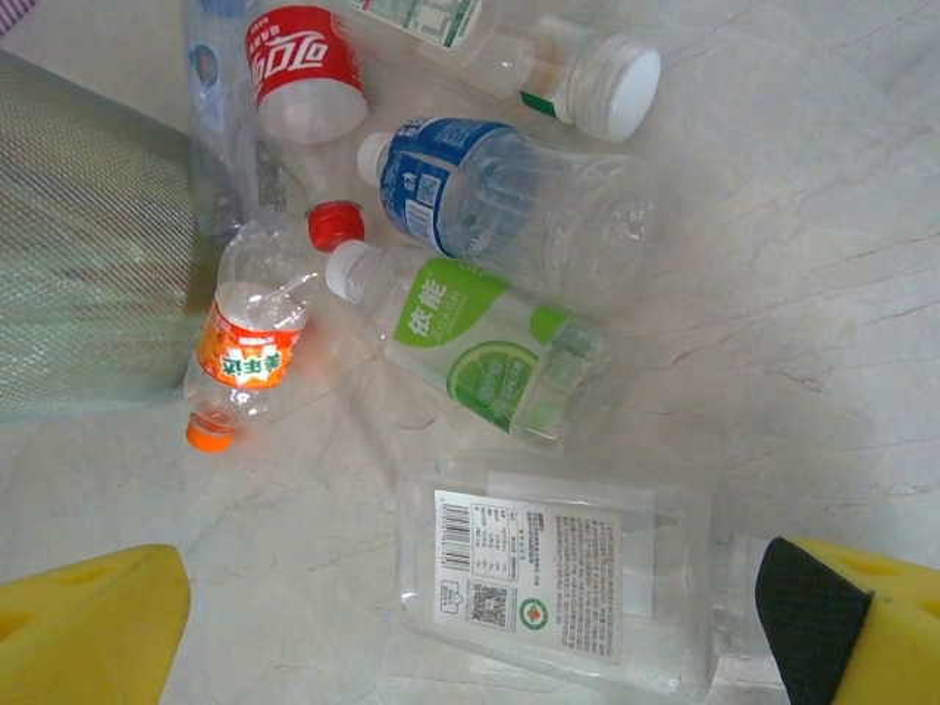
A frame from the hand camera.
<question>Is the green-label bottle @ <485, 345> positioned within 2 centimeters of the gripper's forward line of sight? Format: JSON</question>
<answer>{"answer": false}</answer>
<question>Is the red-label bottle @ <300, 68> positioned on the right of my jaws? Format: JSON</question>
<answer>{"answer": false}</answer>
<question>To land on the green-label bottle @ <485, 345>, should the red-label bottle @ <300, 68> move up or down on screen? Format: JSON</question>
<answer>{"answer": "down"}</answer>
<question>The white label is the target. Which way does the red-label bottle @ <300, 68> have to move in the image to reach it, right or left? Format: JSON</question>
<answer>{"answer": "right"}</answer>
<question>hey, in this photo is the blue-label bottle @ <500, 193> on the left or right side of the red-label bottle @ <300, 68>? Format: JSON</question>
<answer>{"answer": "right"}</answer>
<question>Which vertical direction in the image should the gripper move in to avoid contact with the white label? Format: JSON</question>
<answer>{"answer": "up"}</answer>
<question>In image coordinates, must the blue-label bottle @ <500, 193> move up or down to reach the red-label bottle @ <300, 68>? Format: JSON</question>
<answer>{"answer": "up"}</answer>
